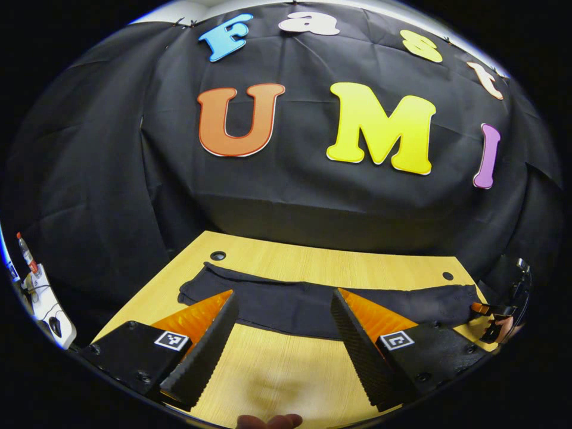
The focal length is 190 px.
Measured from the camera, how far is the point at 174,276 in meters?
0.46

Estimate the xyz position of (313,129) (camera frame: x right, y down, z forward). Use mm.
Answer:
(81, -287, 510)

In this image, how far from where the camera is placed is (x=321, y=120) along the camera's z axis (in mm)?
494

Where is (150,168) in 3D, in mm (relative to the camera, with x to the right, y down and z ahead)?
(-558, -219, 618)

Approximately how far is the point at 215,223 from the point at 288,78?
2.140ft

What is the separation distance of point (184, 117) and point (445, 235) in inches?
43.72

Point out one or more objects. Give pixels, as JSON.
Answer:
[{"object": "wooden counter", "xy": [291, 375]}]

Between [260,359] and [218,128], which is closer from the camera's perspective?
[260,359]

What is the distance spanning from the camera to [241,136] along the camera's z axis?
0.55 meters

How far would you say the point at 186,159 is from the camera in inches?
23.87

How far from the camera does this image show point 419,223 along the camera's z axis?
0.55m

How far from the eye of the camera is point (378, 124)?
0.46 meters

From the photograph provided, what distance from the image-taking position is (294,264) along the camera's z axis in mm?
574

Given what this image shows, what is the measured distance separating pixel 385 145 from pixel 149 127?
0.86 meters

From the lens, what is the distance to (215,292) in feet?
1.37

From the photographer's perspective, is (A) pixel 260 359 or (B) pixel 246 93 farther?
(B) pixel 246 93

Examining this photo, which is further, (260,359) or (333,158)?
(333,158)

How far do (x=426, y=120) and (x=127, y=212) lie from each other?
1158 millimetres
